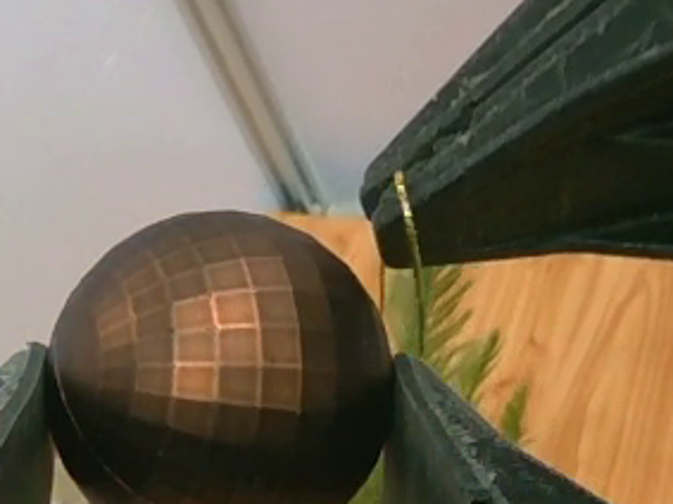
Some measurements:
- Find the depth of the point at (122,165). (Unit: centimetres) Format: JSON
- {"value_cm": 76}
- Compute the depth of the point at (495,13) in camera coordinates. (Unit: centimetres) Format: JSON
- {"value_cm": 73}
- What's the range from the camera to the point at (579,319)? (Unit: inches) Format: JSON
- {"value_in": 30}
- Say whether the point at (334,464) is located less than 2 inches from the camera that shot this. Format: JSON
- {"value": false}
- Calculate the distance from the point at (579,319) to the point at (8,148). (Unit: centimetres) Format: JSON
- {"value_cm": 41}
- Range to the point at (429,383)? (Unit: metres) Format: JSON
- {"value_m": 0.13}
